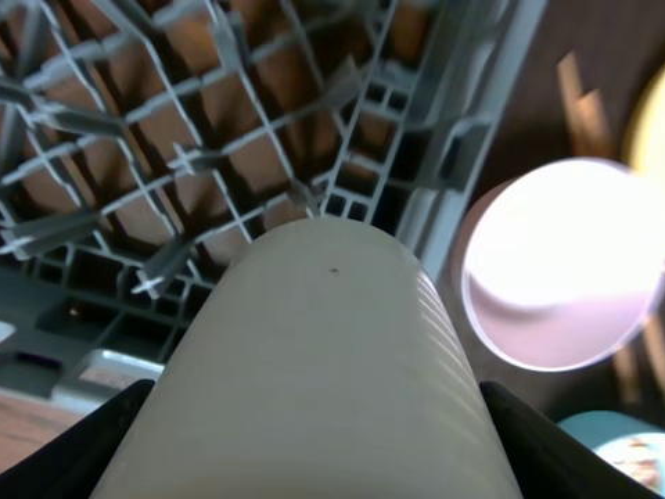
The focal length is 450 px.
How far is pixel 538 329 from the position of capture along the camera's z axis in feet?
0.954

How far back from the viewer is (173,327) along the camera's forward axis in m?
0.257

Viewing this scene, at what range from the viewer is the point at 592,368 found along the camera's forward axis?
0.322 metres

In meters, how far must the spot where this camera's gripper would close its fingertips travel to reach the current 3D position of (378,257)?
0.037

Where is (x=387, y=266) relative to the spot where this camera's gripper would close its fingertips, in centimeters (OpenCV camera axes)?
(1.8, -3.0, 0.6)

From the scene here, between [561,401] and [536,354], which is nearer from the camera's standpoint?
[536,354]

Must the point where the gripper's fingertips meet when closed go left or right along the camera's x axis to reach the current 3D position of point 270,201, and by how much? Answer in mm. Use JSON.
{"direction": "left", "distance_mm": 30}

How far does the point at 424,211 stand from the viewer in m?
0.209

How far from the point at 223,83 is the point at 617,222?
237 mm

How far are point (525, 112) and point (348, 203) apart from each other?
124 millimetres

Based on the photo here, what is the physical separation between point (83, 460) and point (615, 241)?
292 mm

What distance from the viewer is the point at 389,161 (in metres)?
0.261

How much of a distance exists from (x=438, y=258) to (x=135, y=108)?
18.3 cm

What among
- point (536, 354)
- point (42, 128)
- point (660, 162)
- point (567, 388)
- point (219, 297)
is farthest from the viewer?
point (567, 388)

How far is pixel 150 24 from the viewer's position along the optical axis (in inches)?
9.07

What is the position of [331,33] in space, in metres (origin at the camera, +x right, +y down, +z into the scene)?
(-0.001, -0.120, 0.250)

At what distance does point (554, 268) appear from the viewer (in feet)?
0.992

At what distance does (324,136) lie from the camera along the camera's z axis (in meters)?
0.260

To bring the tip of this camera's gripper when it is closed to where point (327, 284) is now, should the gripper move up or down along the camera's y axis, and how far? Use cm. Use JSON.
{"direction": "up", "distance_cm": 2.7}

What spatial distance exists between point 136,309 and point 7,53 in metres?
0.152

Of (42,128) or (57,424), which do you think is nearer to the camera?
(42,128)

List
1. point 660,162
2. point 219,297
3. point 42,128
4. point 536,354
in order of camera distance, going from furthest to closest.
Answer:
point 660,162, point 536,354, point 42,128, point 219,297

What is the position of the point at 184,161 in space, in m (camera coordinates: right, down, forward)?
(-0.057, -0.034, 0.170)

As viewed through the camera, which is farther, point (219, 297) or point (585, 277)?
point (585, 277)

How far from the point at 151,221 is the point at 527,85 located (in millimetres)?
238

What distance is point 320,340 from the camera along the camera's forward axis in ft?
0.242

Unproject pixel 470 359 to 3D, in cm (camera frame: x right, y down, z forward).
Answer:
(9.2, 7.4, 30.8)
